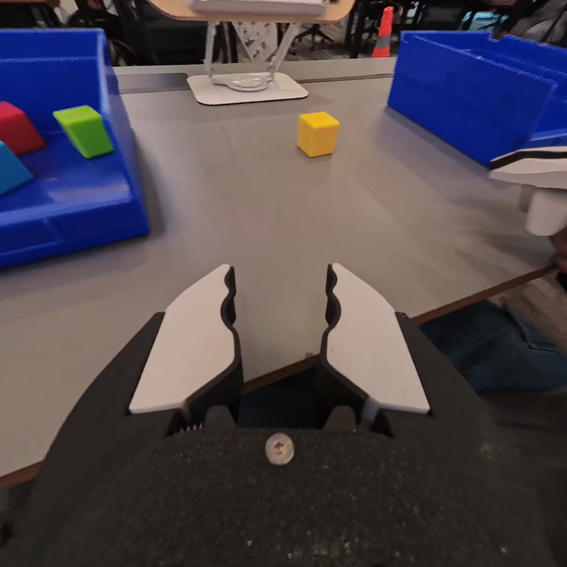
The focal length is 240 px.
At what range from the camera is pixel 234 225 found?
0.25m

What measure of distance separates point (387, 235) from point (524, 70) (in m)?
0.48

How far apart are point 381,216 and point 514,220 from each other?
0.16 m

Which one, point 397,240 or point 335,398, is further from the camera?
point 397,240

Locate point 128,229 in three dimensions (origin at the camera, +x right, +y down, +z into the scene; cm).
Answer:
(-13.9, -4.8, 21.4)

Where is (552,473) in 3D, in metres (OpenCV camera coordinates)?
(0.209, 0.148, 0.185)

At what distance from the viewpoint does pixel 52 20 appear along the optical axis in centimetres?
159.1

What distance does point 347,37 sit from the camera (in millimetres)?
3746

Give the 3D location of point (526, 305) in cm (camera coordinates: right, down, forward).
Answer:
(109.8, 10.1, 107.3)

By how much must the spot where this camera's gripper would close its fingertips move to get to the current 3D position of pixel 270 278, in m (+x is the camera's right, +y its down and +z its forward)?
(-0.010, 0.005, 0.070)

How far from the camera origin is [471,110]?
1.119 feet

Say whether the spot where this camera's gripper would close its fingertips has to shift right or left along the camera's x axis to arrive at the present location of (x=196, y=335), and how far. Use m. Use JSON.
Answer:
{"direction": "left", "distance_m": 0.028}

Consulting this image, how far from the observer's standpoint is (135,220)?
20.5 centimetres

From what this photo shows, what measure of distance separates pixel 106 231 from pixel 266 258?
0.14 metres

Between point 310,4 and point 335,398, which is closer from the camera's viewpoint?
point 335,398

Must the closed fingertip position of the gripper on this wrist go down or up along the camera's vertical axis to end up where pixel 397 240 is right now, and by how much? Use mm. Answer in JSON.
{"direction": "up", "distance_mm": 36}

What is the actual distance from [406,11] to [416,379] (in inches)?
134.21

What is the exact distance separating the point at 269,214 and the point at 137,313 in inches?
6.34

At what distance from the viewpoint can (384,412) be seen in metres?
0.06

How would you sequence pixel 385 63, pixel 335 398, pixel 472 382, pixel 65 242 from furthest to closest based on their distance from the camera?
1. pixel 385 63
2. pixel 472 382
3. pixel 65 242
4. pixel 335 398

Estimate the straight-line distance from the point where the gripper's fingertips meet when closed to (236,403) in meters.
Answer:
0.13

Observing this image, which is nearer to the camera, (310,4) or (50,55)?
(50,55)

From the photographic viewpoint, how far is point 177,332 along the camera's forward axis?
82mm

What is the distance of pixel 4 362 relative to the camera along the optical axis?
161 mm

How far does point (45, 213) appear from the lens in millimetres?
173

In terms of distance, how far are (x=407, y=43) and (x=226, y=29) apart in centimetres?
248.5

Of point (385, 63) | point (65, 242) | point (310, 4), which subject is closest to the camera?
point (65, 242)
